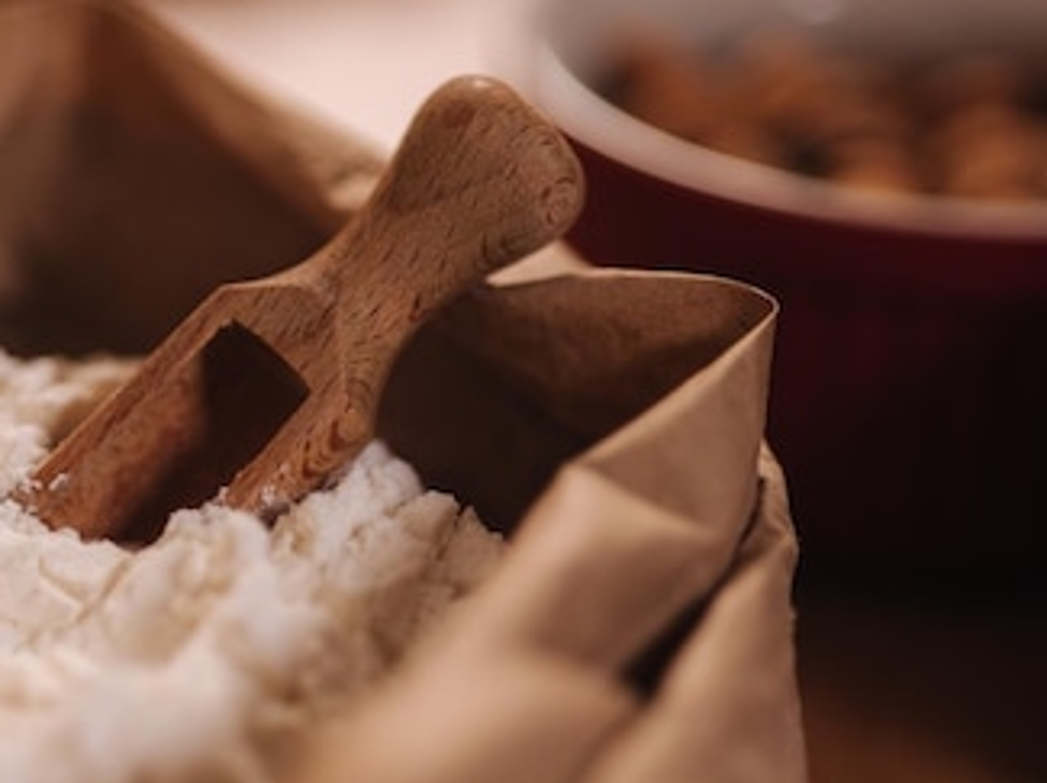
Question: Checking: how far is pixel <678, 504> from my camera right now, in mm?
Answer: ~327 mm

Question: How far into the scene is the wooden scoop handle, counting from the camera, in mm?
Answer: ~365 mm

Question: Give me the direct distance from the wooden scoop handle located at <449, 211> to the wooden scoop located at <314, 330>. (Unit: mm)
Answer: ~21 mm

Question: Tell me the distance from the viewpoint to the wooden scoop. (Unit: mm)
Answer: ~370 mm

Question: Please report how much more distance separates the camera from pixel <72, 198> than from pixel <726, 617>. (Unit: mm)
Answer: ~110 mm

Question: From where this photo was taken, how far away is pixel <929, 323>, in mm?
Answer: ~438 mm

